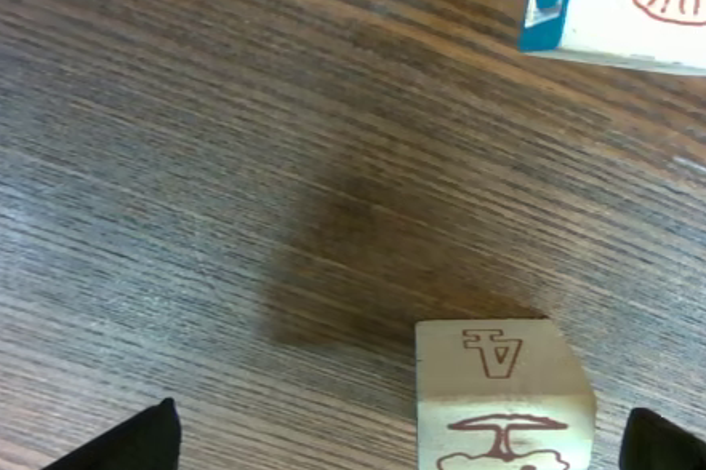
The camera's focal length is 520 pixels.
Should you shift left or right to be lined up with the pale wooden cube at pixel (506, 406)? -> right
Relative to the claw's center line in the wrist camera, how far up or down is the pale wooden cube at pixel (506, 406) in millimetres? Leave out the unit. Positive means down. -> -10
